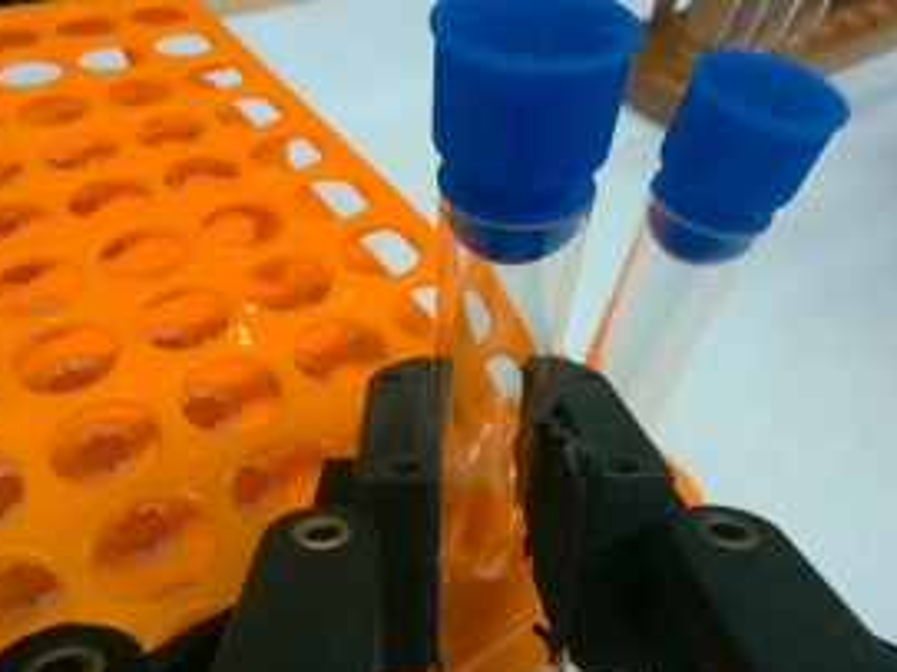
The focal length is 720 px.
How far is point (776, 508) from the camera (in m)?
0.18
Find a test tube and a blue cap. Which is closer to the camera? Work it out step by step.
Test tube: at (762, 114), depth ≈ 7.3 cm
Blue cap: at (508, 114), depth ≈ 5.0 cm
Depths: 5.0 < 7.3
Closer to the camera: blue cap
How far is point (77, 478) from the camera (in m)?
0.12
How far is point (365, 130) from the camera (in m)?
0.29
